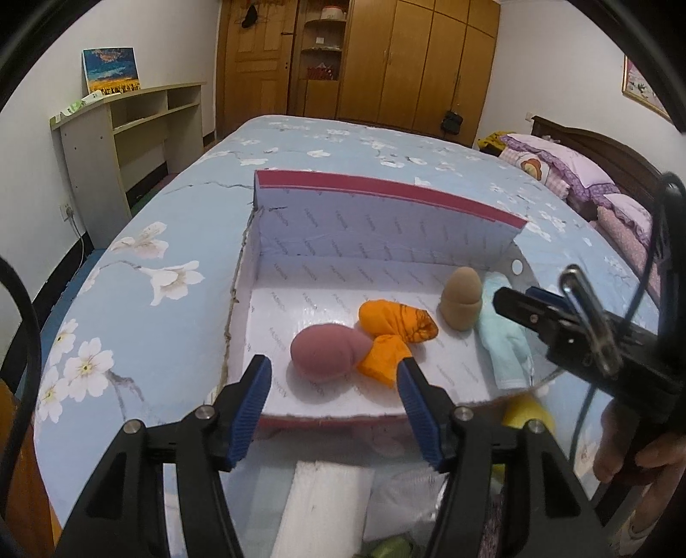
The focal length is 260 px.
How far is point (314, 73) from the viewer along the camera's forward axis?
2.11 meters

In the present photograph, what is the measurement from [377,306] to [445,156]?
3.014 ft

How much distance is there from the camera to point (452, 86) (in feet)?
6.27

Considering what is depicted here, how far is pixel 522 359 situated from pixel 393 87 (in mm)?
2824

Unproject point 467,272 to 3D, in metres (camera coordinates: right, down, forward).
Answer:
(0.118, -0.018, 0.208)

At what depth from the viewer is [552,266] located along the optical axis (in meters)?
0.36

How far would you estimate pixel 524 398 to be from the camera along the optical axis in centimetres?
16.5

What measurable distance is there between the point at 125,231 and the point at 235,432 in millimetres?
371

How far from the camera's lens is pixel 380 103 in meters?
2.12

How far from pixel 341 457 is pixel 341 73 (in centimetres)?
288.6

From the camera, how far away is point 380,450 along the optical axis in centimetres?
15.4

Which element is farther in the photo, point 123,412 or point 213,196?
point 213,196

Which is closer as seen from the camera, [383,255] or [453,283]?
[453,283]

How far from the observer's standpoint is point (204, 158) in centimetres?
53.2

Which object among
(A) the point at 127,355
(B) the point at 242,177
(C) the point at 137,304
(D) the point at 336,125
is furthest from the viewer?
(D) the point at 336,125

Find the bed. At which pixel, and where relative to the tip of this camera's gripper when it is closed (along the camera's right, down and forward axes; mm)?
[172,206], offset (-240, -165, 196)

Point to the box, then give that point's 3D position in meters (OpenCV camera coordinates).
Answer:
(386, 258), at (0.057, -0.037, 0.269)

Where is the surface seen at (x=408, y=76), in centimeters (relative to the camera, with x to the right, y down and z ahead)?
(76.9, -217.7, 188.6)

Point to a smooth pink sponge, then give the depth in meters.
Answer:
(326, 352), 0.158 meters

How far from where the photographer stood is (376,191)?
0.666 feet
